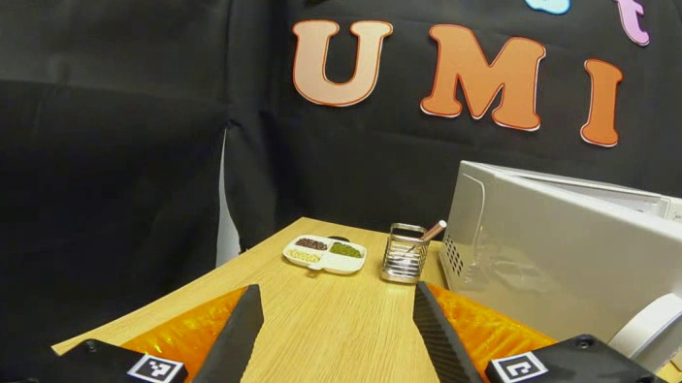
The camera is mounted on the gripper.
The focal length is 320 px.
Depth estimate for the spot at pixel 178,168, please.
77.9 centimetres
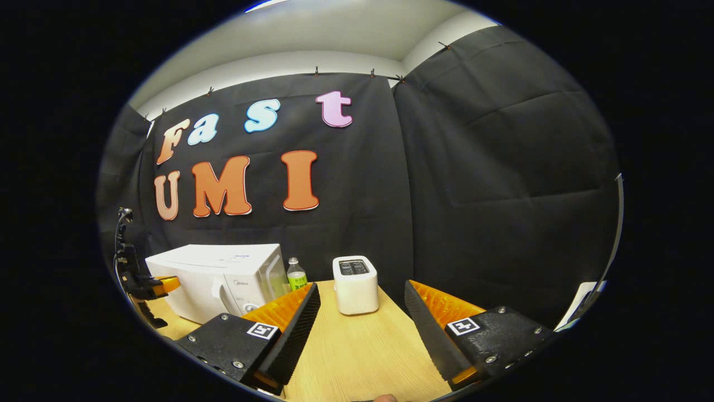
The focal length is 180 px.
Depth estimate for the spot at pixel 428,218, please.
87.8 centimetres
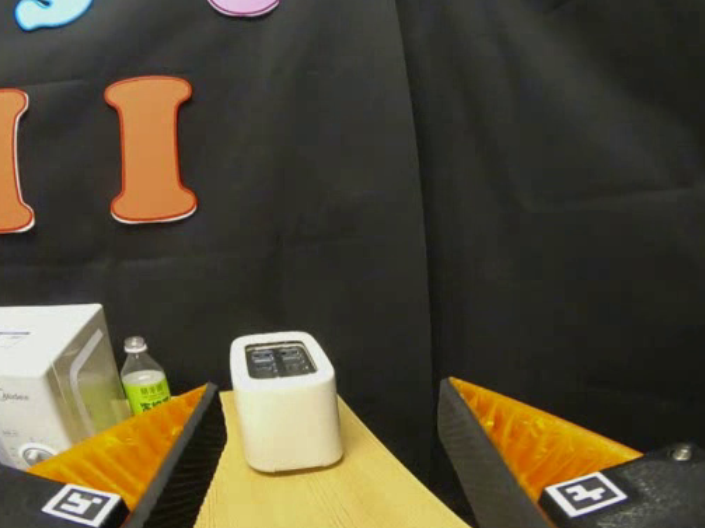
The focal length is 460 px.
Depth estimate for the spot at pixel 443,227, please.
99.3 centimetres
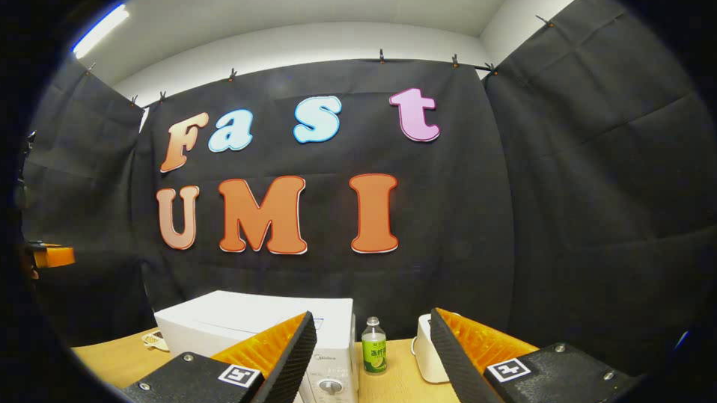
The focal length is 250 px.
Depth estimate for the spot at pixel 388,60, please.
102.0 centimetres
